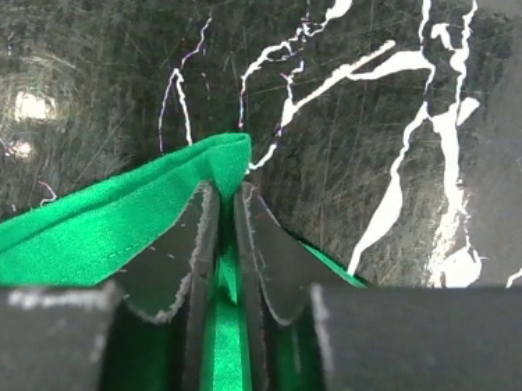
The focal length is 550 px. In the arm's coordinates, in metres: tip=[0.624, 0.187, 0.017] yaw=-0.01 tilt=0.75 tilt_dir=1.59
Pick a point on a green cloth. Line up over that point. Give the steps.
Green cloth: pixel (75, 240)
Spot straight below the gripper: (224, 195)
Gap right in the image ≈ -0.043 m
Gap up in the image ≈ -0.014 m
Image right, in the arm's axes = (cos(yaw), sin(yaw)) = (cos(-0.01), sin(-0.01)) = (1.000, -0.010)
Image up, in the arm's axes = (-sin(yaw), cos(yaw)) = (0.010, 1.000)
Move = gap right · image right + gap up · image up = -0.043 · (1.000, -0.010) + (-0.014) · (0.010, 1.000) = (-0.043, -0.014) m
New position = tip + move = (0.624, 0.187) + (-0.043, -0.014) = (0.581, 0.173) m
Distance to move = √((-0.043)² + (-0.014)²) = 0.045 m
Lined up before the move (within 0.02 m)? 0.045 ≥ 0.02, so no
